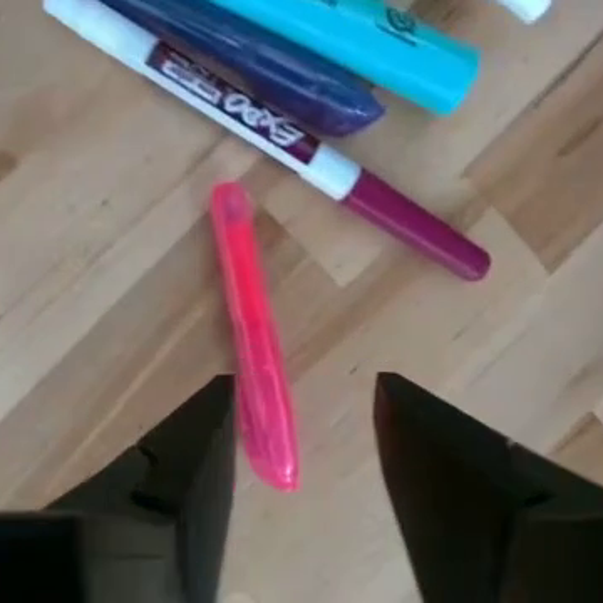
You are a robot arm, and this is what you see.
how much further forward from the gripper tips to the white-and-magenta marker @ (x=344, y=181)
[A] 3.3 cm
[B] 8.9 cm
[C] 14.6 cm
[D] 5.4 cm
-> [D]
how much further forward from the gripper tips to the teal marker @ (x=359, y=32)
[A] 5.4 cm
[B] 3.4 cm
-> [A]
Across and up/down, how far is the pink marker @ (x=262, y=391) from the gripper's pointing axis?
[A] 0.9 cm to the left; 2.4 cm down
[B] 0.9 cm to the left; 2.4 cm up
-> [A]
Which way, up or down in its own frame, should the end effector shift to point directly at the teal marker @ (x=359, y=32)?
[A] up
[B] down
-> [A]
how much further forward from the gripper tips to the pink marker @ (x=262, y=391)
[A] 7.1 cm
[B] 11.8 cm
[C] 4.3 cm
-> [C]
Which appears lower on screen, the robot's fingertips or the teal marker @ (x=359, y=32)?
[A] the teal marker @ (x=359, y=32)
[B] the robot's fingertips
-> [B]
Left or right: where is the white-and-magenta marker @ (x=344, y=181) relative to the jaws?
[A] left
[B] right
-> [B]
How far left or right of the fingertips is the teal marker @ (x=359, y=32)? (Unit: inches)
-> 0.6 in to the right.
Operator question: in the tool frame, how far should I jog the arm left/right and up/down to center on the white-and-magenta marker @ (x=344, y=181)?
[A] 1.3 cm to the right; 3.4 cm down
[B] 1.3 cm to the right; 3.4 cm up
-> [B]
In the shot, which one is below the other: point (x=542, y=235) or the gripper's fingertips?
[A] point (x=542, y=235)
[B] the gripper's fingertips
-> [B]
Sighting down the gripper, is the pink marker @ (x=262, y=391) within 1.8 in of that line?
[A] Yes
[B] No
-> [A]
